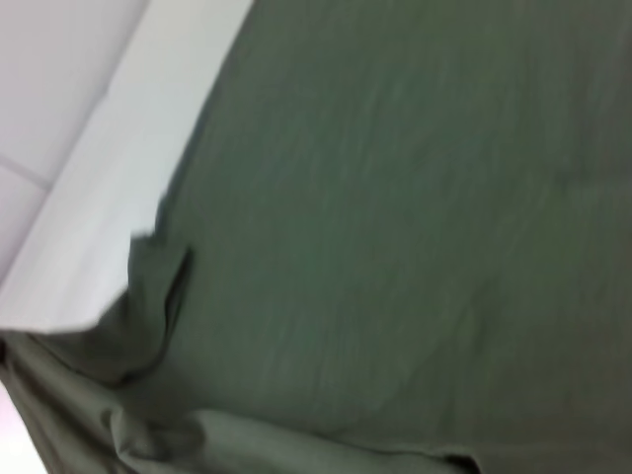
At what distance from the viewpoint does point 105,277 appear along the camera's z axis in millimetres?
657

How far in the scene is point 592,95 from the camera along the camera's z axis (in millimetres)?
331

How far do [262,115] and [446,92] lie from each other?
21.6cm

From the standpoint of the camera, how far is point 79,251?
739mm

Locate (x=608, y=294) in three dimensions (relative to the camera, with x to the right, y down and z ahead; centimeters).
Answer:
(13.1, 2.5, 27.5)

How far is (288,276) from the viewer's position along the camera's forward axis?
43.5 cm

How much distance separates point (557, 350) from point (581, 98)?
14.5 cm

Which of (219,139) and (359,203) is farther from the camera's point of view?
(219,139)

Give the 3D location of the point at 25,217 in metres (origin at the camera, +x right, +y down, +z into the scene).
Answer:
(-0.441, -0.032, 0.899)

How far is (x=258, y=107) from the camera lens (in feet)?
1.923

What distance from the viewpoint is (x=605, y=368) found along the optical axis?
0.262m

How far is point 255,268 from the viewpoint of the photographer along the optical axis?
469 mm

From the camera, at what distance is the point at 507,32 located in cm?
39.9

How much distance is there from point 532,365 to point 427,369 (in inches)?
2.26

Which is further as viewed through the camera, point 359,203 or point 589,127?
point 359,203

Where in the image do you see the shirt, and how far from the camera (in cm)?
[416, 226], 37.3 cm

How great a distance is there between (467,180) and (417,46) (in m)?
0.147

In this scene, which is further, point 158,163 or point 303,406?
point 158,163
